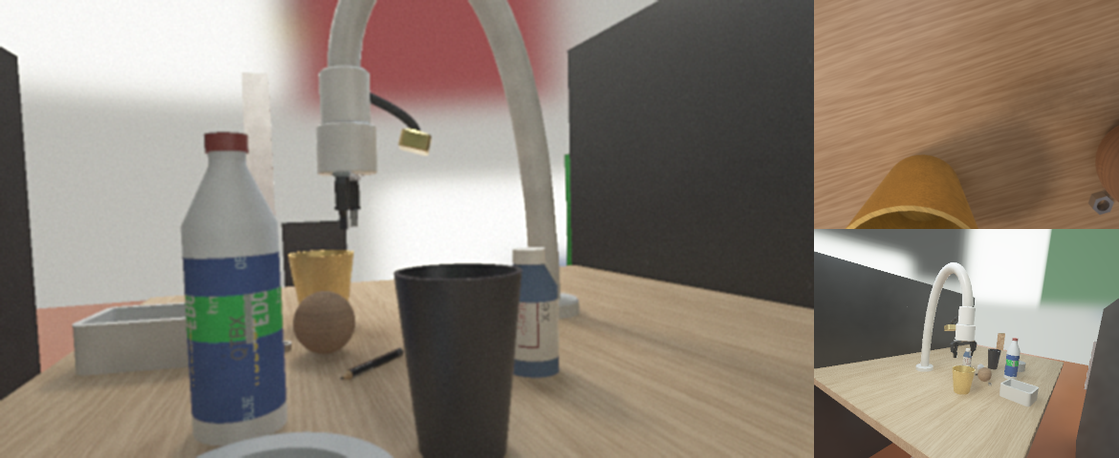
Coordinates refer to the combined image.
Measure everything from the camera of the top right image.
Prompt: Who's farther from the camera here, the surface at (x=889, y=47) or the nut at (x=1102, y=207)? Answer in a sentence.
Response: It would be the nut at (x=1102, y=207).

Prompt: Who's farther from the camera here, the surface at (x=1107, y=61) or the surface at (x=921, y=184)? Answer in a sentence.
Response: It would be the surface at (x=1107, y=61).

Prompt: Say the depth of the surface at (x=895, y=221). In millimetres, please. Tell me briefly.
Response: Depth: 244mm.

